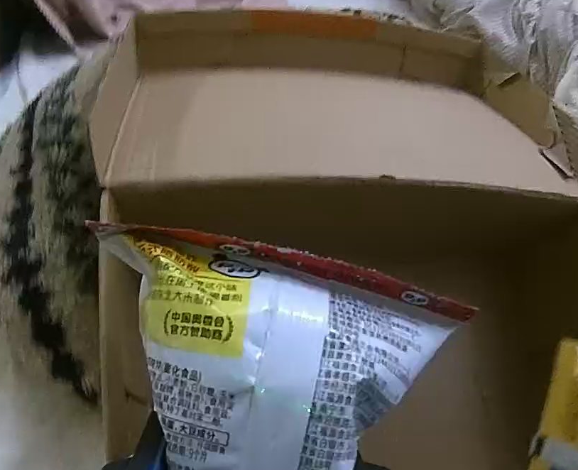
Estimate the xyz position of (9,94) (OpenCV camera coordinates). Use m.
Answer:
(-0.406, -0.234, 0.540)

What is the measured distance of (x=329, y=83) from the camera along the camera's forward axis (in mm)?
299

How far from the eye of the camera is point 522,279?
301 mm

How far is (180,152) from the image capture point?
19.7 cm

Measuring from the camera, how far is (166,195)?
181 mm

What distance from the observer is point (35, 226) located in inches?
9.16

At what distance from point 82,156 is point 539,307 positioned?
0.33 meters

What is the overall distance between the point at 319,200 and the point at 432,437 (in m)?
0.17

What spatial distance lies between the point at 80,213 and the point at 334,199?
5.64 inches

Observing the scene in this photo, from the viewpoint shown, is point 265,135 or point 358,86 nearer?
point 265,135

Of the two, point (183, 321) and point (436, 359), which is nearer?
point (183, 321)

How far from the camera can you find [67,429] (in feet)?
0.76

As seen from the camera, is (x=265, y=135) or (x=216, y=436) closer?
(x=216, y=436)

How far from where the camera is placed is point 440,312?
0.318ft

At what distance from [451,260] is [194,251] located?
0.797 feet

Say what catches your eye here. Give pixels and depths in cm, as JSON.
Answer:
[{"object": "open cardboard box", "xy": [492, 260], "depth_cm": 30.7}]

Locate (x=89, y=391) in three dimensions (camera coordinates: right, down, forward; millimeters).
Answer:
(-113, 86, 218)

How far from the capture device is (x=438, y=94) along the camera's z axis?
0.33 m
